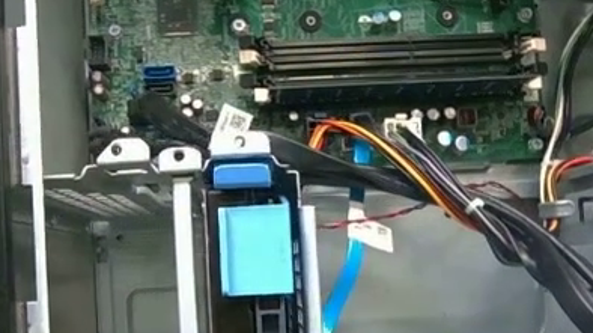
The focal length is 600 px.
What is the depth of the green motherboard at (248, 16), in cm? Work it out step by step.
Real span ≈ 24.2 cm
Endpoints: (86, 16), (535, 16)
Span in the image = 535 - 86 = 449 px
Depth = focal length × real span / span in the image = 600 × 24.2 / 449 = 32.3 cm
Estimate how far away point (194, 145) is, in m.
0.26
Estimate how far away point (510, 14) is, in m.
0.32
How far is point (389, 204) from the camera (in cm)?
29.7
